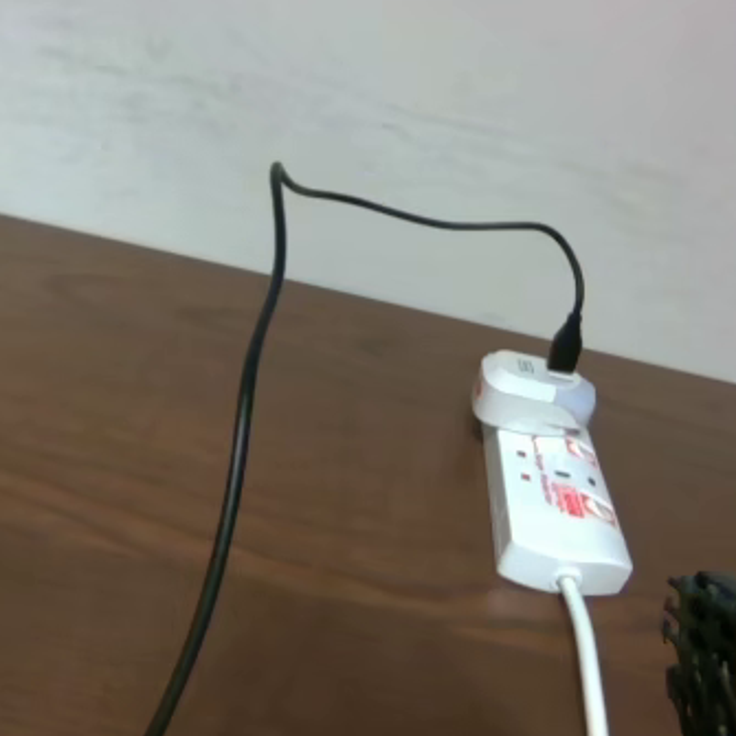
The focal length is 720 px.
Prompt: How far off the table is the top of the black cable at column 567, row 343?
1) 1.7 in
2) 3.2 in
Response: 2)

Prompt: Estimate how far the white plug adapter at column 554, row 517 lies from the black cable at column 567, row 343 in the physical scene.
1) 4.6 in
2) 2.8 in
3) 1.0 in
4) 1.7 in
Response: 1)

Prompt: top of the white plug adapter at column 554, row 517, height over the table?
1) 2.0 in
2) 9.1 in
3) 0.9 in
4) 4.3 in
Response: 1)

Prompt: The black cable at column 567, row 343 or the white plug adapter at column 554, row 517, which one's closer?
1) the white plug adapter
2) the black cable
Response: 1)

